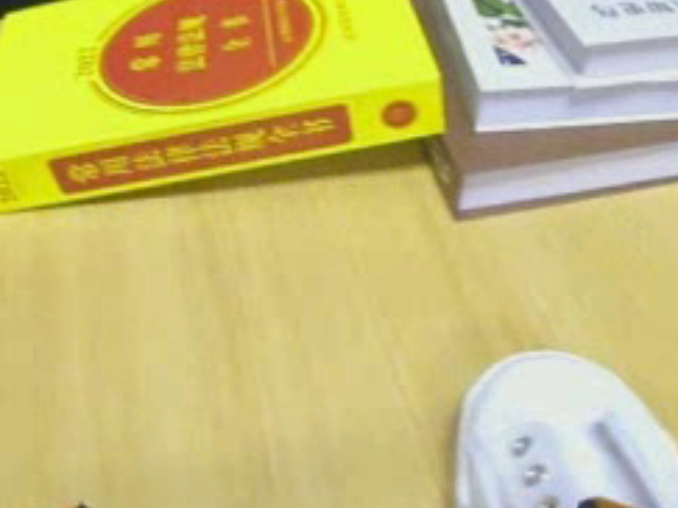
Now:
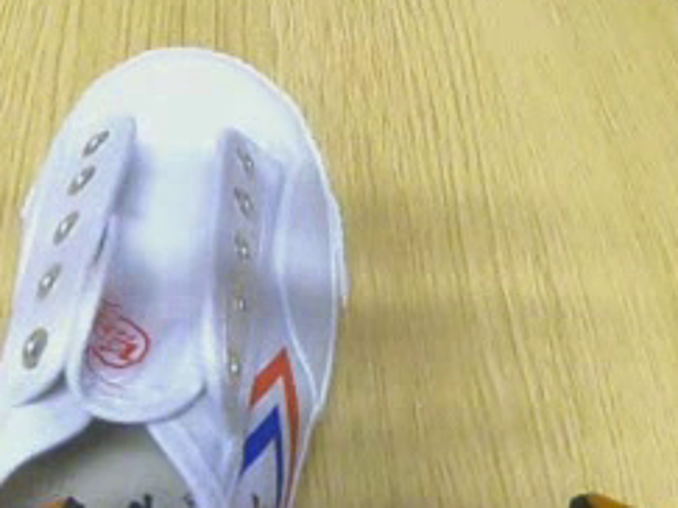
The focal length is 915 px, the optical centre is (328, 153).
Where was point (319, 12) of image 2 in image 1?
[574, 287]
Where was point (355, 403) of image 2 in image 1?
out of view
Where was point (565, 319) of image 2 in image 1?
out of view
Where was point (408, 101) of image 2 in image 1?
[669, 346]
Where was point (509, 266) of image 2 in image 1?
out of view
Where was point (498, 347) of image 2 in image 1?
out of view
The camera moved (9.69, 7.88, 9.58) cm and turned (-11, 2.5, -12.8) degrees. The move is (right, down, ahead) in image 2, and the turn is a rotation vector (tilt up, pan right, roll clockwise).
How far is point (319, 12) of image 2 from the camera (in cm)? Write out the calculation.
Match in image 1: (574, 287)
Lens distortion: too large to triangulate
Estimated depth ≈ 36.1 cm
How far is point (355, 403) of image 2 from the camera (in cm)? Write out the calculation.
Match in image 1: out of view, so can't triangulate
Estimated depth ≈ 24.5 cm
